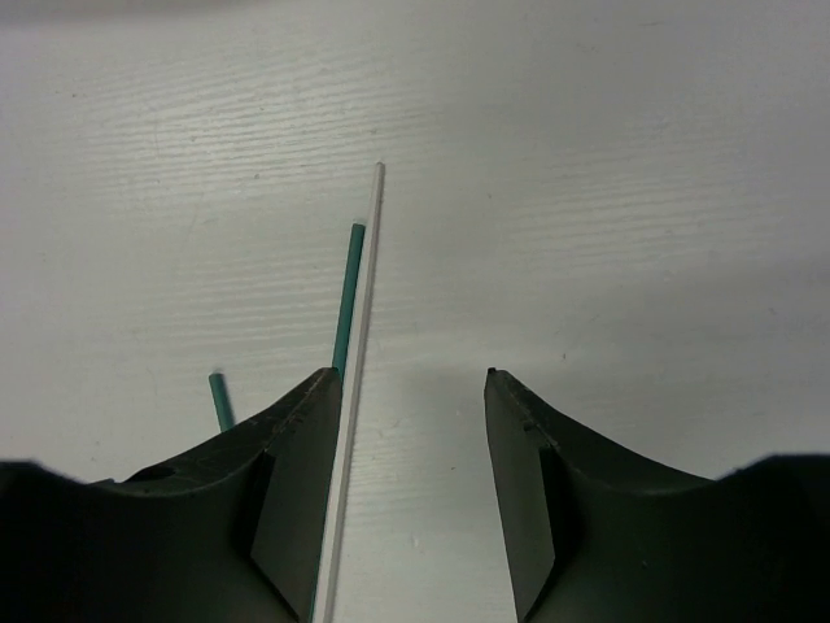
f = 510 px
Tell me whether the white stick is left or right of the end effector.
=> left
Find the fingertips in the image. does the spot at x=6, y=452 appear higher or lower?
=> lower
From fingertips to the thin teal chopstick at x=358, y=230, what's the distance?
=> around 2.8 in
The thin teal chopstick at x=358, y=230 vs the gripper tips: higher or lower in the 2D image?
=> higher
